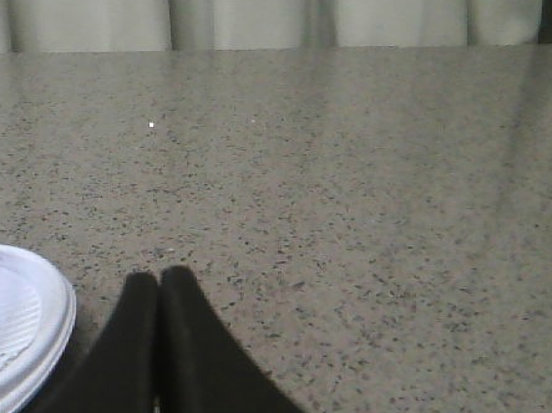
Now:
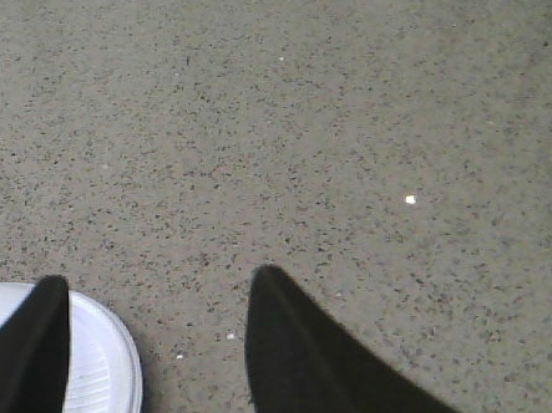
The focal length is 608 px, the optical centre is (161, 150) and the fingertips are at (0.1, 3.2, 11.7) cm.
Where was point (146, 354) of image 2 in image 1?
[83, 323]
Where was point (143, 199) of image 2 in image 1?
[103, 206]
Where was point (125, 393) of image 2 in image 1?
[53, 321]
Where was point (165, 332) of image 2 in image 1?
[107, 306]
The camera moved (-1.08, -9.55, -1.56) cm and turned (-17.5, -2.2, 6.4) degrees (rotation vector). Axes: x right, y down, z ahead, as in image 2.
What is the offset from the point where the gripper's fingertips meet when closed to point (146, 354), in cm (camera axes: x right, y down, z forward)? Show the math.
Match in image 1: (83, 323)
Lens distortion: small
Corrected for the turn = (83, 323) rotated by (17.5, 2.2, -6.4) degrees = (118, 139)
Shift in y = 139 - 354 = -215 px
Pixels from centre = 139 - 150 = -11 px
Depth = (focal length * move down - pixels from centre * move ahead) / shift = (608 * (-9.55) - (-11) * (-1.56)) / (-215) = (-5806.4 - 17.16) / (-215) = -5823.56 / (-215) = 27.1 cm
Right of the camera = (x - centre x) * depth / focal length = (146 - 161) * 27.1 / 608 = -0.7 cm
Down from the camera = (y - centre y) * depth / focal length = (354 - 150) * 27.1 / 608 = 9.1 cm
Offset = (right, down, depth) - fingertips = (-0.7, 9.1, 27.1) - (0.1, 3.2, 11.7) = (-0.8, 5.9, 15.4) cm
Between the fingers? no
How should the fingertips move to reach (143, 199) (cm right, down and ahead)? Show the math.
Match in image 1: (103, 206)
Lens distortion: small
Corrected for the turn = (103, 206) rotated by (17.5, 2.2, -6.4) degrees = (122, 24)
Shift in y = 24 - 199 = -175 px
Pixels from centre = 24 - 150 = -126 px
Depth = (focal length * move down - pixels from centre * move ahead) / shift = (608 * (-9.55) - (-126) * (-1.56)) / (-175) = (-5806.4 - 196.56) / (-175) = -6002.96 / (-175) = 34.3 cm
Right of the camera = (x - centre x) * depth / focal length = (143 - 161) * 34.3 / 608 = -1.0 cm
Down from the camera = (y - centre y) * depth / focal length = (199 - 150) * 34.3 / 608 = 2.8 cm
Offset = (right, down, depth) - fingertips = (-1.0, 2.8, 34.3) - (0.1, 3.2, 11.7) = (-1.1, -0.4, 22.6) cm
Between the fingers? no
